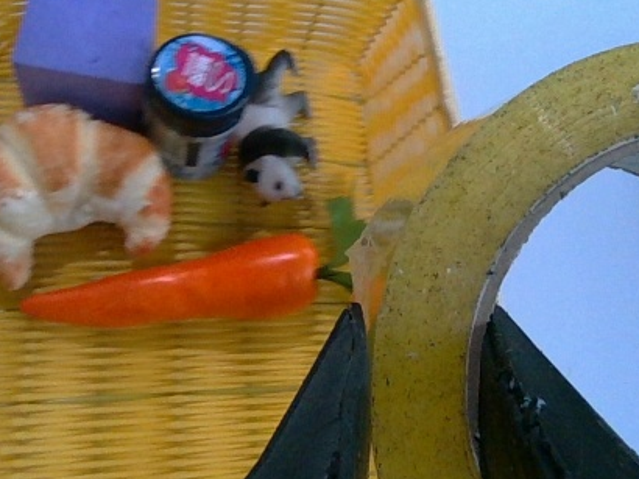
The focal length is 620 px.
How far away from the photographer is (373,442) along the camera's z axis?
0.092 m

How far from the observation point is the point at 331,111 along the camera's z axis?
15.29 inches

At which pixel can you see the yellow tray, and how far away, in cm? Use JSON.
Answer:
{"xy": [98, 440], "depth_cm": 30.0}

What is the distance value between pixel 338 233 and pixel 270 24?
142 millimetres

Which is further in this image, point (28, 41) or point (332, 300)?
point (332, 300)

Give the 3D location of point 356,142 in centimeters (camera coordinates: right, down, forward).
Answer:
(2.3, -6.1, 38.6)

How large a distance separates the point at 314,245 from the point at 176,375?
9.3cm

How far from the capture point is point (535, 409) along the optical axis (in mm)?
74

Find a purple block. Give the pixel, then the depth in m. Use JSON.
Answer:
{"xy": [86, 41], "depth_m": 0.301}

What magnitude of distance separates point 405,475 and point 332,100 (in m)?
0.324

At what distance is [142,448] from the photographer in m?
0.302

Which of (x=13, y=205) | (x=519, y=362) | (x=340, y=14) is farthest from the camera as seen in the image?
(x=340, y=14)

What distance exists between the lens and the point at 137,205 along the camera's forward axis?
31.1 cm

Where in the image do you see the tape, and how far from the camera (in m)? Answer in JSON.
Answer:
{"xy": [440, 267], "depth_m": 0.091}

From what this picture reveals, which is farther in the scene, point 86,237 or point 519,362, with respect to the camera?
point 86,237

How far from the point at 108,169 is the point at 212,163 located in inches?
2.17

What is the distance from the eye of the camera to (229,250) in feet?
1.044

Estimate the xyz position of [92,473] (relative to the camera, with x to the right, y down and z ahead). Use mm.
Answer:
(-102, 105, 295)

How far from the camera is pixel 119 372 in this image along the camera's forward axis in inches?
12.32

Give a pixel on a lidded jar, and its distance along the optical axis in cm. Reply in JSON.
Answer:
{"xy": [194, 95], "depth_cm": 28.3}

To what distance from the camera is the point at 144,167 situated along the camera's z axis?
312 mm
